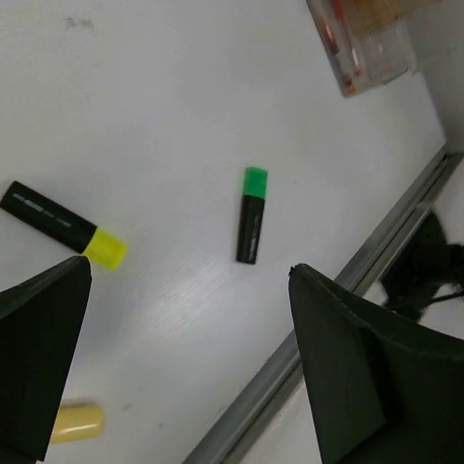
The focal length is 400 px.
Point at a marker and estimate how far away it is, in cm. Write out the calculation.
Position in the image: (24, 203)
Edge pixels: (6, 193), (123, 259)
Size in pixels = √((123 − 6)² + (259 − 193)²) = 134 px
Actual size ≈ 10.4 cm
Distance from the camera = focal length × actual size ÷ size in pixels = 400 × 10.4 ÷ 134 = 31.0 cm
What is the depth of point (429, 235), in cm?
63.8
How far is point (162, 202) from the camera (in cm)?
37.8
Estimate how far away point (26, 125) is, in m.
0.314
